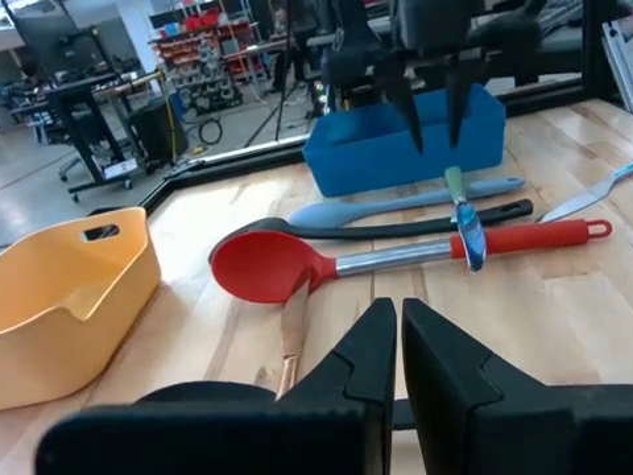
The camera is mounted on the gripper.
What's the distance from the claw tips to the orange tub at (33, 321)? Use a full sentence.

Right now, the orange tub at (33, 321) is 12 inches from the gripper tips.

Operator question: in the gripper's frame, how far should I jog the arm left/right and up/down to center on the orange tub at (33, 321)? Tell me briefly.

Shift 9 inches left and 4 inches down.

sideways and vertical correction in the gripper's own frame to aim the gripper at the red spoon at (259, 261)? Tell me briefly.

Move 4 inches left and 4 inches down.

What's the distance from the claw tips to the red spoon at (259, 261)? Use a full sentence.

Right now, the red spoon at (259, 261) is 11 inches from the gripper tips.

